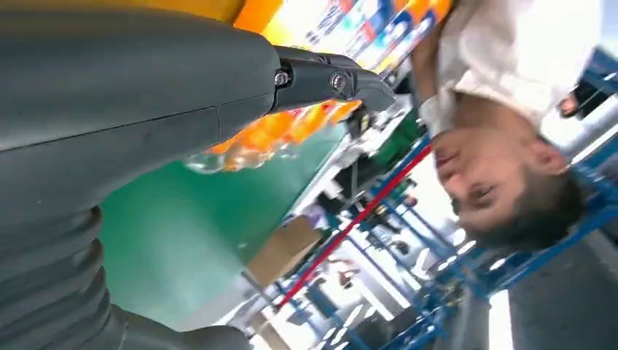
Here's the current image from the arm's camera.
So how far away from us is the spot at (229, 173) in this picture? Around 20.6 in.
